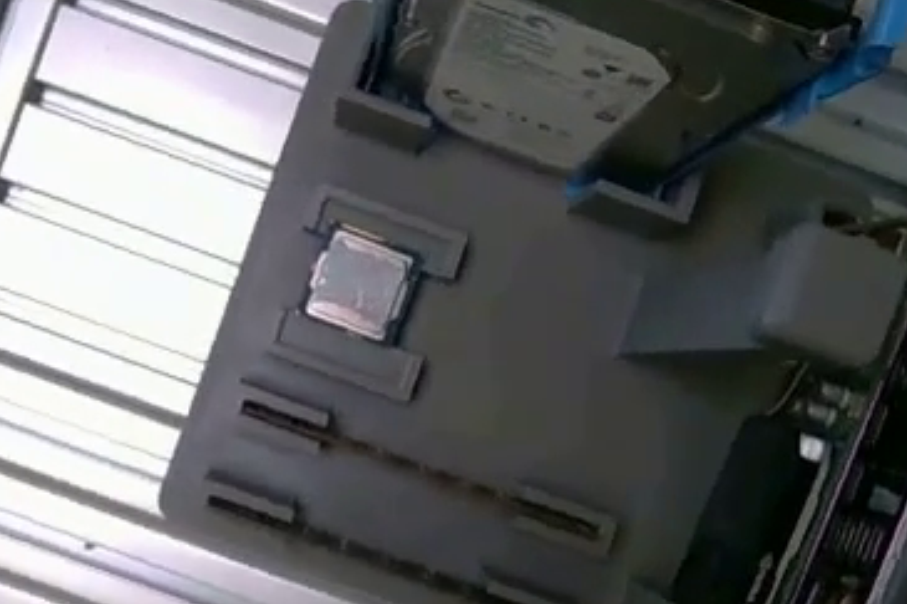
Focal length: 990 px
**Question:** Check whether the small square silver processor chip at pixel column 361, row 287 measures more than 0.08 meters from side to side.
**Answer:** No.

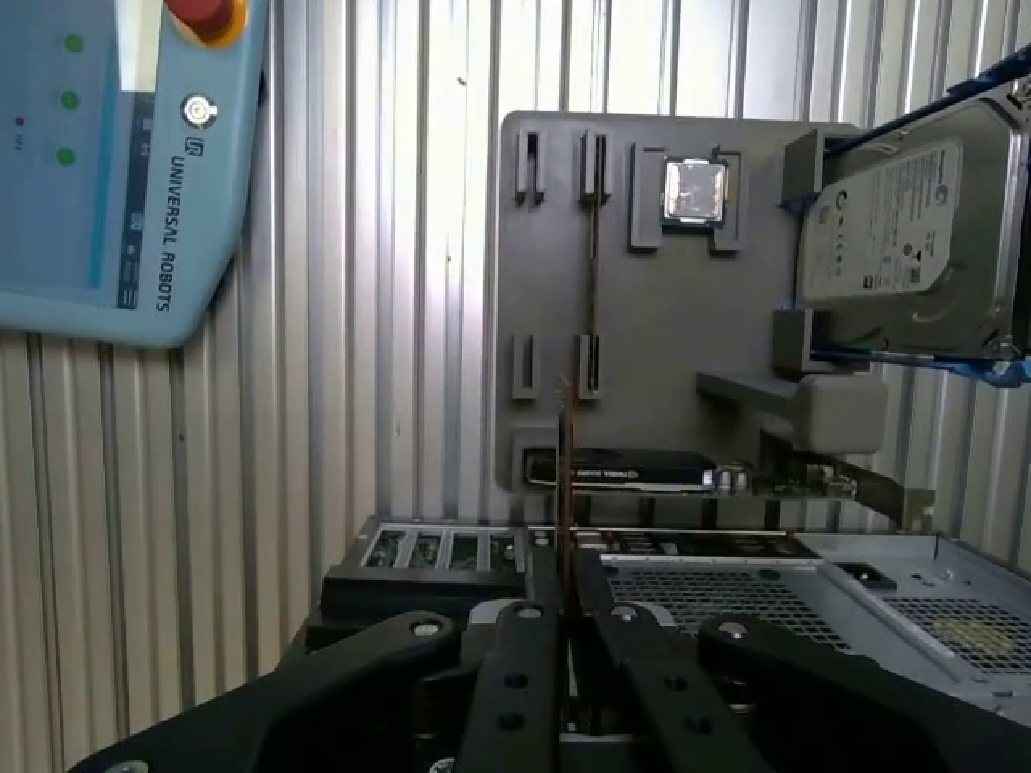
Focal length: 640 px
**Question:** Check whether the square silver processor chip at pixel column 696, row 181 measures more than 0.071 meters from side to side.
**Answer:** No.

